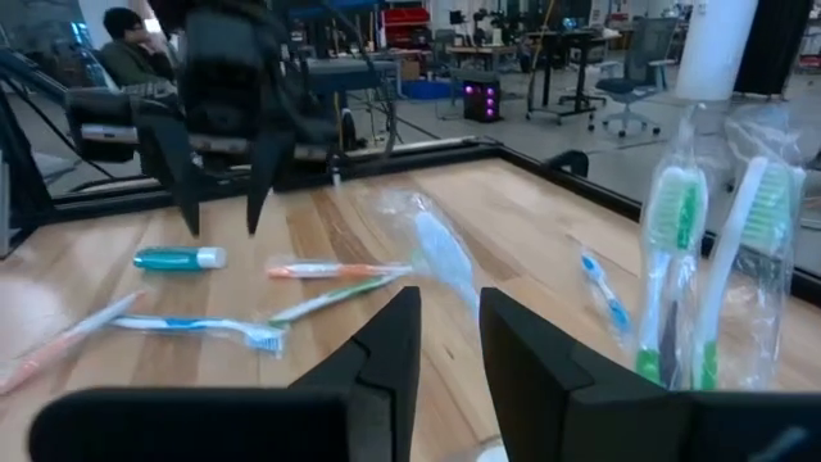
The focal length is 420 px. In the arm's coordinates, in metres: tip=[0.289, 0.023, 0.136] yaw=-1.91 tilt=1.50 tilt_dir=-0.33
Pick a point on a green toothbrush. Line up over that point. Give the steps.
Green toothbrush: pixel (676, 207)
Spot straight below the gripper: below the picture
Error right in the picture ≈ 0.079 m
Error up in the picture ≈ 0.040 m
Picture right, in the arm's axes = (cos(yaw), sin(yaw)) = (cos(-1.91), sin(-1.91)) = (-0.333, -0.943)
Picture up, in the arm's axes = (-sin(yaw), cos(yaw)) = (0.943, -0.333)
Move = error right * picture right + error up * picture up = 0.079 * (-0.333, -0.943) + 0.040 * (0.943, -0.333) = (0.011, -0.088) m
Target = tip + move = (0.289, 0.023) + (0.011, -0.088) = (0.300, -0.065) m
Distance to move = sqrt(0.011^2 + (-0.088)^2) = 0.089 m
Already lined up (within 0.02 m)? 0.089 >= 0.02, so no
